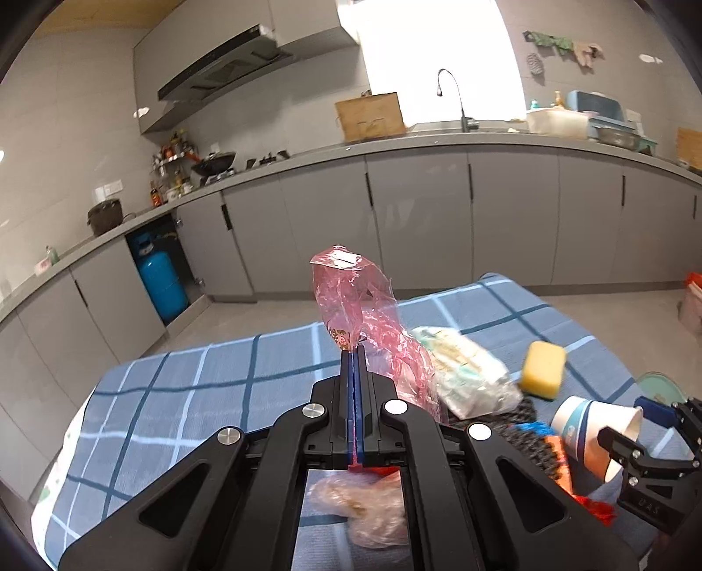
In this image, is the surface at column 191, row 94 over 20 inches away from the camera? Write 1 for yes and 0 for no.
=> 1
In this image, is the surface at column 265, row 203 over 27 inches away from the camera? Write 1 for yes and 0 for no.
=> 1
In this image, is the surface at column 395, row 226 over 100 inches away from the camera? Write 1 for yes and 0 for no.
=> 0
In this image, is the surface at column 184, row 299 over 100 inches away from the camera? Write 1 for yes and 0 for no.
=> 0
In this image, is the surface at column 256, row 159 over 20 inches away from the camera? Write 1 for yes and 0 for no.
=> 1
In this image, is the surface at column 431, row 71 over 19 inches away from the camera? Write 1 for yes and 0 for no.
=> 1
